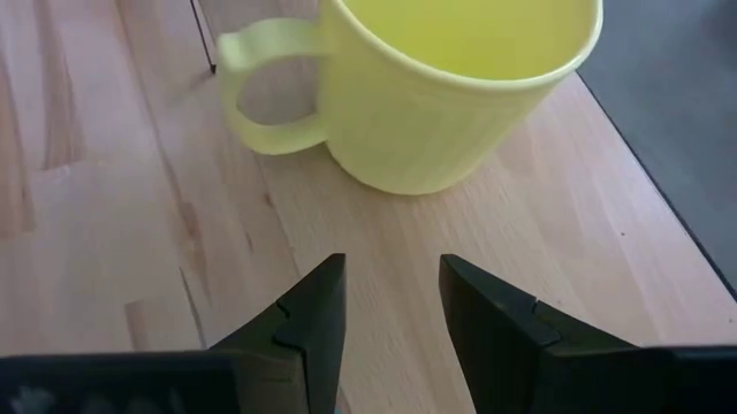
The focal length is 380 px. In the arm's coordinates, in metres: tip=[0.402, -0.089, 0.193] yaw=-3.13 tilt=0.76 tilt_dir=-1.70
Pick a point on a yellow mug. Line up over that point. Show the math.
Yellow mug: at (448, 85)
Going straight down, the gripper lands at: (374, 297)
Offset right in the picture ≈ 0.007 m
Offset up in the picture ≈ 0.041 m
Picture right, in the arm's axes = (cos(yaw), sin(yaw)) = (cos(-3.13), sin(-3.13)) = (-1.000, -0.012)
Picture up, in the arm's axes = (-sin(yaw), cos(yaw)) = (0.012, -1.000)
Move = offset right × picture right + offset up × picture up = 0.007 × (-1.000, -0.012) + 0.041 × (0.012, -1.000) = (-0.007, -0.041) m
New position = tip + move = (0.402, -0.089) + (-0.007, -0.041) = (0.395, -0.130) m
Length of the move = √((-0.007)² + (-0.041)²) = 0.042 m
Lined up to begin with (within 0.02 m)? 0.042 ≥ 0.02, so no
